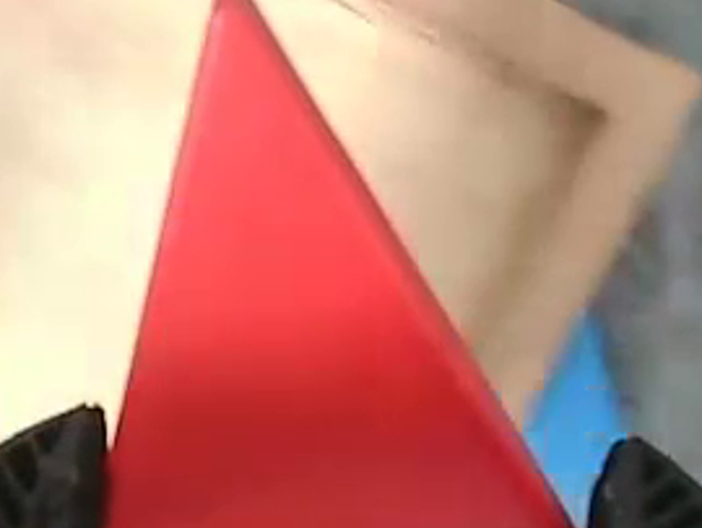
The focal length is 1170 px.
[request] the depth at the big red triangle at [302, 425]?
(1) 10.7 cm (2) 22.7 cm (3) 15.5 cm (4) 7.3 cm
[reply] 1
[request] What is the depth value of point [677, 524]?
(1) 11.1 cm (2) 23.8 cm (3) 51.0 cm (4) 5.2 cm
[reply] 1
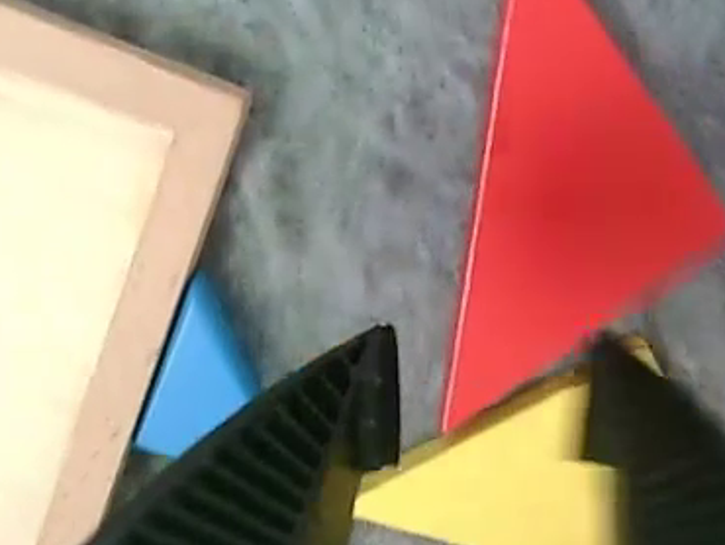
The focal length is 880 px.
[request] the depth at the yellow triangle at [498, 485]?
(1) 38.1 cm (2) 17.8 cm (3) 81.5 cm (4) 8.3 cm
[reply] 2
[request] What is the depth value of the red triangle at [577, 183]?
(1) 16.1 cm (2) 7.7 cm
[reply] 1
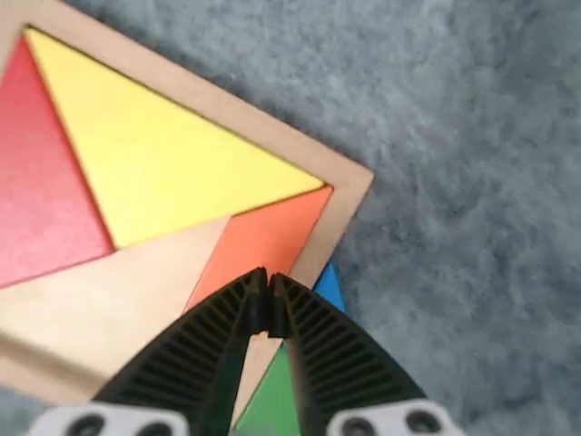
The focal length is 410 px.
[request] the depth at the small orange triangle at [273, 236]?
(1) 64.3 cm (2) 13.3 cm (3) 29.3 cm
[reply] 2
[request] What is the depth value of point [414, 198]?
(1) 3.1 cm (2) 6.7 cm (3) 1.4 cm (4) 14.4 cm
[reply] 4
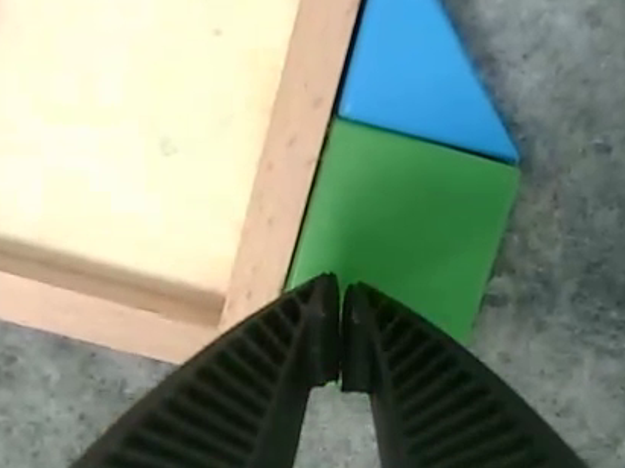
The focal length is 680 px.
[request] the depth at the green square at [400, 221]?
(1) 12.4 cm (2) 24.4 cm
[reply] 1
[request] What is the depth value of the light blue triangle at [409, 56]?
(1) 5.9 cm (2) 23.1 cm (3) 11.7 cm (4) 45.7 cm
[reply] 3
